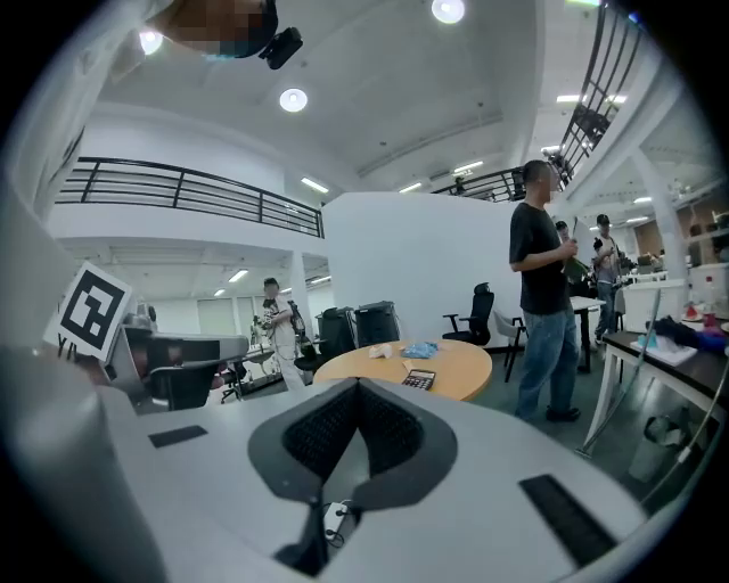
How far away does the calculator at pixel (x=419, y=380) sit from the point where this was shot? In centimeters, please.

62.2 cm

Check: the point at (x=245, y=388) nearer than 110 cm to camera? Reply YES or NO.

NO

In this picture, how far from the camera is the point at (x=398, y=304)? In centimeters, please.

294.1 cm

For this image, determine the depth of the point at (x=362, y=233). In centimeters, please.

328.7 cm

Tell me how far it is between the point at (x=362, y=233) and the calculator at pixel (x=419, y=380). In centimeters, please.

307.0 cm

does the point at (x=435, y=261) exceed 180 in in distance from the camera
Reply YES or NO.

NO

